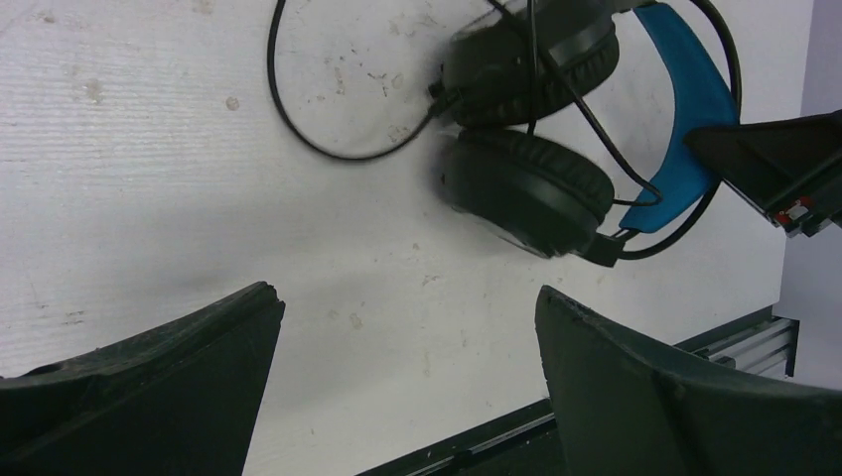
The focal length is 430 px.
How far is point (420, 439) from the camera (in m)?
0.32
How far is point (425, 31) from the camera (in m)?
0.28
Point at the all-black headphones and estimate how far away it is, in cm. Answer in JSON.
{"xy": [533, 55], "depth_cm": 21.1}
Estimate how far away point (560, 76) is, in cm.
21.7
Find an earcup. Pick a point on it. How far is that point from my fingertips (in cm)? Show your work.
Where the fingertips would meet: at (403, 292), depth ≈ 14.9 cm
Earcup: at (536, 154), depth ≈ 23.0 cm
Ahead = object depth - fingertip depth = 23.0 - 14.9 = 8.1 cm
Right of the fingertips ≈ 6.8 cm
Down from the fingertips ≈ -6.5 cm
Total distance = sqrt(ahead^2 + right^2 + down^2) = sqrt(8.1^2 + 6.8^2 + (-6.5)^2) = 12.4 cm
